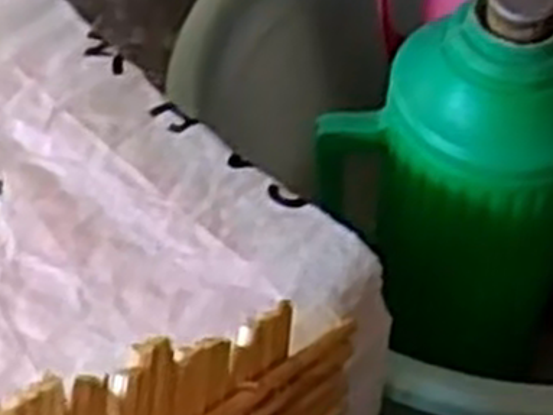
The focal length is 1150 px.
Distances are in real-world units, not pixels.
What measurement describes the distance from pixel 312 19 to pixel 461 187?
288mm

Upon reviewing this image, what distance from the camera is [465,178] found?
618 mm

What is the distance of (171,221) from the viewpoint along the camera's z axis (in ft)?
1.848

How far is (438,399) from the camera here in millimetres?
619

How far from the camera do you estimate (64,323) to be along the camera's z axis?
0.531 metres

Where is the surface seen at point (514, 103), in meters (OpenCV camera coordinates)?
(0.124, -0.054, 0.592)

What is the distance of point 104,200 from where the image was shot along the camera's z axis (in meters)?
0.572

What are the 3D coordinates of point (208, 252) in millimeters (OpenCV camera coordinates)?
(-32, 22, 551)

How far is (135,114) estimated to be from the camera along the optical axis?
606mm

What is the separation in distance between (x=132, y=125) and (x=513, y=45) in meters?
0.200

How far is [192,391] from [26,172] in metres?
0.214

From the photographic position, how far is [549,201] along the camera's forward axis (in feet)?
2.074

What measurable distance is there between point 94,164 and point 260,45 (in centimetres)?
28.9

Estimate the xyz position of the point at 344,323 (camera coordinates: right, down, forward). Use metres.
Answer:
(0.032, 0.054, 0.530)

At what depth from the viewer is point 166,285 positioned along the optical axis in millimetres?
540

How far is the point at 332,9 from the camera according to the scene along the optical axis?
2.865ft

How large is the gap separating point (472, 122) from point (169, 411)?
0.280m

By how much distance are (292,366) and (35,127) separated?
0.207 m
